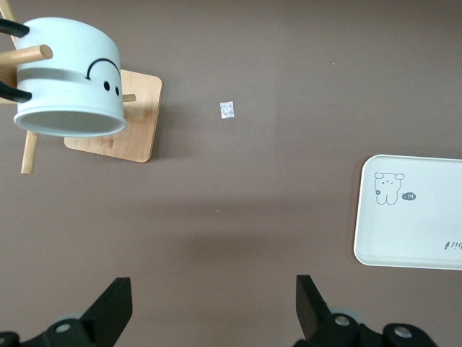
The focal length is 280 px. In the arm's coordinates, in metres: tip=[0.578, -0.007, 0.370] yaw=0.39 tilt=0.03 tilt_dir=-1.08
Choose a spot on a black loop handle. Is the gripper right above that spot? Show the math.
Black loop handle: at (11, 28)
Spot straight below the gripper: (227, 186)
Error right in the picture ≈ -0.159 m
Error up in the picture ≈ 0.173 m
Picture right, in the arm's axes = (cos(yaw), sin(yaw)) = (cos(0.39), sin(0.39)) = (0.925, 0.380)
Picture up, in the arm's axes = (-sin(yaw), cos(yaw)) = (-0.380, 0.925)
Move = error right × picture right + error up × picture up = -0.159 × (0.925, 0.380) + 0.173 × (-0.380, 0.925) = (-0.213, 0.100) m
Target = tip + move = (0.578, -0.007) + (-0.213, 0.100) = (0.365, 0.093) m
Distance to move = √((-0.213)² + 0.100²) = 0.235 m
Lined up (within 0.02 m)? 0.235 ≥ 0.02, so no
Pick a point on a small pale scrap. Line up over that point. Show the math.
Small pale scrap: at (227, 108)
Spot straight below the gripper: (227, 186)
Error right in the picture ≈ 0.002 m
Error up in the picture ≈ 0.147 m
Picture right, in the arm's axes = (cos(yaw), sin(yaw)) = (cos(0.39), sin(0.39)) = (0.925, 0.380)
Picture up, in the arm's axes = (-sin(yaw), cos(yaw)) = (-0.380, 0.925)
Move = error right × picture right + error up × picture up = 0.002 × (0.925, 0.380) + 0.147 × (-0.380, 0.925) = (-0.054, 0.137) m
Target = tip + move = (0.578, -0.007) + (-0.054, 0.137) = (0.524, 0.130) m
Distance to move = √((-0.054)² + 0.137²) = 0.147 m
Already lined up (within 0.02 m)? 0.147 ≥ 0.02, so no
